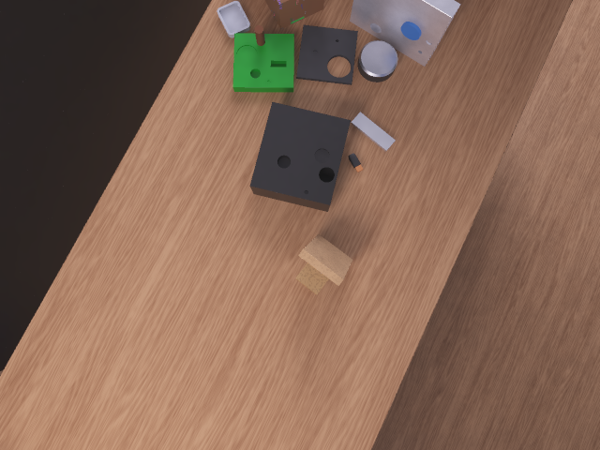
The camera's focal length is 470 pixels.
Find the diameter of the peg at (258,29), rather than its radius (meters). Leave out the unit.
0.019
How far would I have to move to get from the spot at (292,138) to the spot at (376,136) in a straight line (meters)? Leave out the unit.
0.198
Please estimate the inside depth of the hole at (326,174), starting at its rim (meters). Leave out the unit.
0.061
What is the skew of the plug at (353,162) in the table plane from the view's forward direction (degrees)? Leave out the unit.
29
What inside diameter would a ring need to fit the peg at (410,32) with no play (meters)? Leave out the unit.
0.044
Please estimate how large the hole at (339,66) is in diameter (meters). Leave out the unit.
0.054
